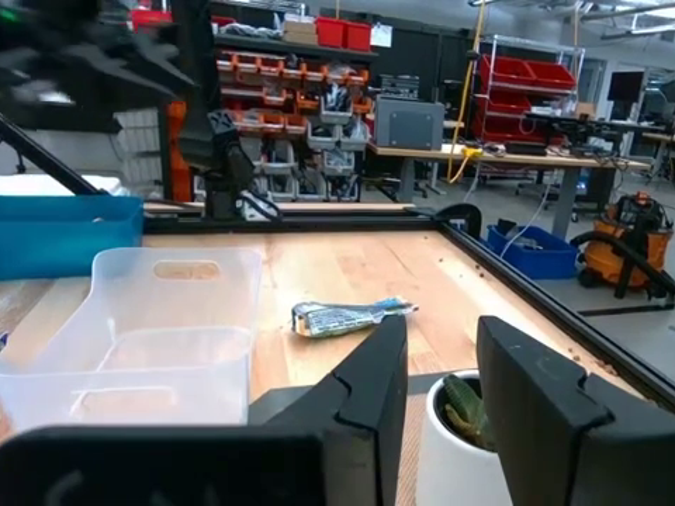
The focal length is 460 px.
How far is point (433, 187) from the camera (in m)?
3.76
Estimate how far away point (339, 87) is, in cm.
222.2
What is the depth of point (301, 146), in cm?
237.4
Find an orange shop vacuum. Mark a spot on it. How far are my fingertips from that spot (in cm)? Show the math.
Where the fingertips would meet: pixel (443, 333), depth: about 10.9 cm
Orange shop vacuum: pixel (629, 238), depth: about 263.0 cm
Forward = object depth - fingertip depth = 263.0 - 10.9 = 252.1 cm
Right of the fingertips: about 132.3 cm
Down from the fingertips: about -12.0 cm
Total distance = sqrt(forward^2 + right^2 + down^2) = sqrt(252.1^2 + 132.3^2 + (-12.0)^2) = 285.0 cm
